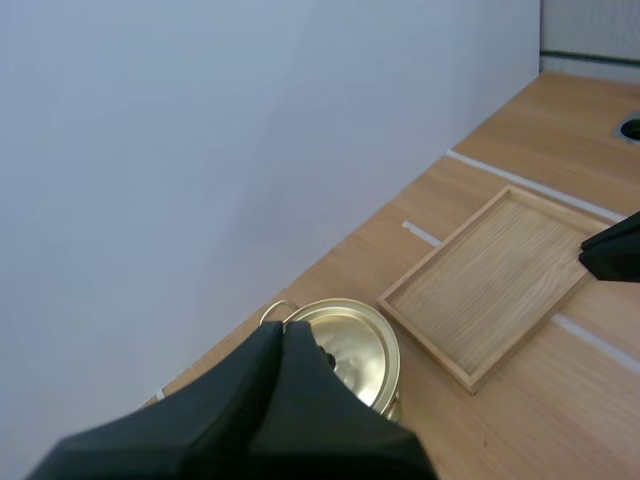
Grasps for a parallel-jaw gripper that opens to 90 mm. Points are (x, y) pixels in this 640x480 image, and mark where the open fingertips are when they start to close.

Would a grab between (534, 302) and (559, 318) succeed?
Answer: Yes

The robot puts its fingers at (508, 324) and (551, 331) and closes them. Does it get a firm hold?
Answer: No

